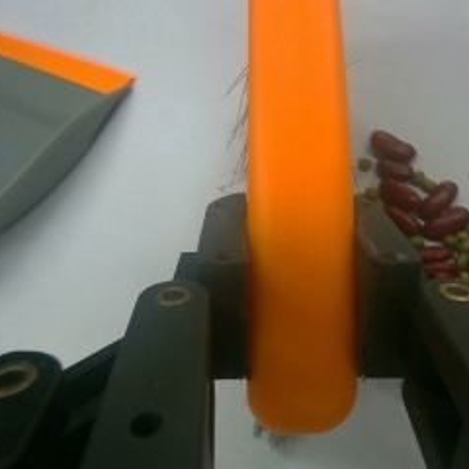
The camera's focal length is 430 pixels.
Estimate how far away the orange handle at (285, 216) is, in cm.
9.2
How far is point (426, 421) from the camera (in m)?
0.072
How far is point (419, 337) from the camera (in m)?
0.075
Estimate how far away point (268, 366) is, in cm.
8.7
